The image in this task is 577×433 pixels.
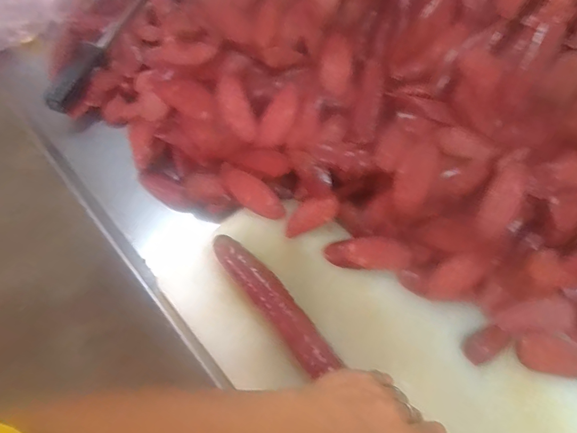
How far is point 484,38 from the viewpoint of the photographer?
16.02 inches

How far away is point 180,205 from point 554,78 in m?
0.442

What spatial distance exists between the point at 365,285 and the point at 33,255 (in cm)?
134.4

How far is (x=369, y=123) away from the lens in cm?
45.0

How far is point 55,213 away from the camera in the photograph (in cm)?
142.7

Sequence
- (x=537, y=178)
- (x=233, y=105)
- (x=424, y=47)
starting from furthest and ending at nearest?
1. (x=233, y=105)
2. (x=424, y=47)
3. (x=537, y=178)

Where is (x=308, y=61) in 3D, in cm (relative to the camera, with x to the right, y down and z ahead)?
(2.5, -18.7, 46.5)

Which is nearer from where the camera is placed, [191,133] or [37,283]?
[191,133]

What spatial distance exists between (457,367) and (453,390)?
2.3 centimetres

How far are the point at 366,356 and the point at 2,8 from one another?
78.0 cm

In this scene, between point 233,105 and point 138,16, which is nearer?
point 233,105

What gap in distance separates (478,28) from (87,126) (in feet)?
1.790

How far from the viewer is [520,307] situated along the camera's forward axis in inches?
15.82

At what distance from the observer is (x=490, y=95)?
0.397 meters

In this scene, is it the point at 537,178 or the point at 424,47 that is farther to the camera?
the point at 424,47

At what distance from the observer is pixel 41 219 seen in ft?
4.649

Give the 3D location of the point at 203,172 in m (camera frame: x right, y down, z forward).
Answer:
(-0.109, -0.057, 0.506)

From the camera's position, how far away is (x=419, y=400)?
37.8cm

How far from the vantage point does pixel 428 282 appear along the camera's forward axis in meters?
0.420

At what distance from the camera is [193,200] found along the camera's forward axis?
495 millimetres

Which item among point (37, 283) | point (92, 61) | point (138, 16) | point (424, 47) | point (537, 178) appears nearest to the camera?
point (537, 178)

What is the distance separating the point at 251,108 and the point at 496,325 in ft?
1.232

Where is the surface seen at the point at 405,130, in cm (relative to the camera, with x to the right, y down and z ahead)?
(13.4, -9.8, 43.4)
